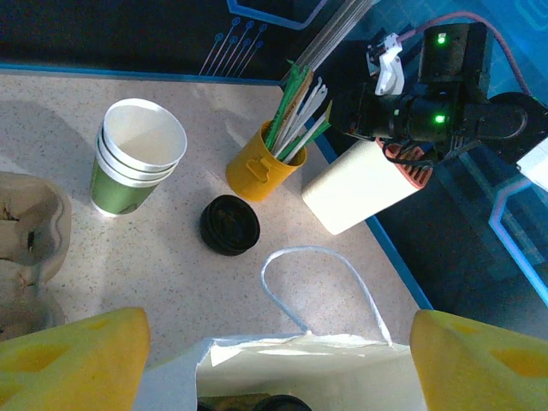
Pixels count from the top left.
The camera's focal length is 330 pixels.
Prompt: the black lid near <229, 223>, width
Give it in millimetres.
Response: About 87 millimeters

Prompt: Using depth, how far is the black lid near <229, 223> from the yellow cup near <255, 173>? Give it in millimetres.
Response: About 91 millimeters

